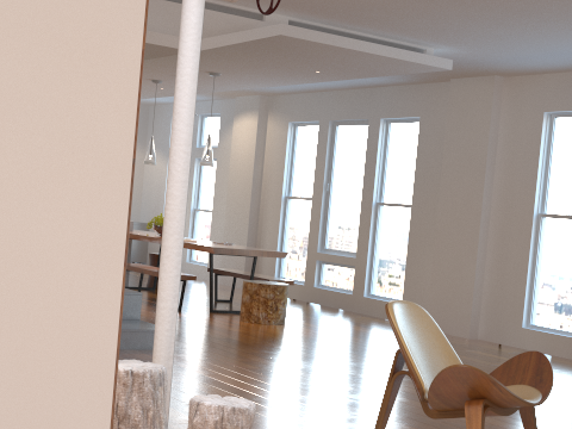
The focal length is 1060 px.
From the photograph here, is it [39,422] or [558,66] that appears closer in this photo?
[39,422]

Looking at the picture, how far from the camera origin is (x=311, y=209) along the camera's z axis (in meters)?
13.7

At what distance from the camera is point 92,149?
1379 millimetres

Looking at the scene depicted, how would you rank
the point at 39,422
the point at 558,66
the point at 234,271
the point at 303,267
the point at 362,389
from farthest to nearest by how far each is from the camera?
the point at 303,267 > the point at 234,271 > the point at 558,66 > the point at 362,389 > the point at 39,422

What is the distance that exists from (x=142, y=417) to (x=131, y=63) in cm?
318

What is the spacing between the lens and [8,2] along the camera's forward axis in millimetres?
1316

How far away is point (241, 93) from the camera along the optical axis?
14.8 metres

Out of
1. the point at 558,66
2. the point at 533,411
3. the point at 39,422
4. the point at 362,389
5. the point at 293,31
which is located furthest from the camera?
the point at 558,66

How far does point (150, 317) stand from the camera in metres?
10.2

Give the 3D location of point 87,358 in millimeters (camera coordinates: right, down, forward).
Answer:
(-259, 188, 1390)

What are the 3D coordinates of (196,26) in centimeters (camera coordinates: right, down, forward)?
(-41, -86, 491)

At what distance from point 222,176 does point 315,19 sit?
724 centimetres

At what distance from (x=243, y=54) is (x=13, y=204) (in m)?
8.58

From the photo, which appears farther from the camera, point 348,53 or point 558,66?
point 558,66

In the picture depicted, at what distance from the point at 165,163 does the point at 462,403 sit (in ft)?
43.0

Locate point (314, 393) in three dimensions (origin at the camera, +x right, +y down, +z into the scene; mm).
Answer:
(176, 1128, 6601)

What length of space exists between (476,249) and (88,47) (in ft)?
31.7

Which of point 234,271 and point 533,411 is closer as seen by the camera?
point 533,411

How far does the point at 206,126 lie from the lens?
16.5m

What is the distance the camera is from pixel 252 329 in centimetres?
989

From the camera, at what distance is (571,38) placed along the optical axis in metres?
8.38

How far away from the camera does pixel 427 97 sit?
38.8ft

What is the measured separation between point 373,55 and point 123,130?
25.7 ft
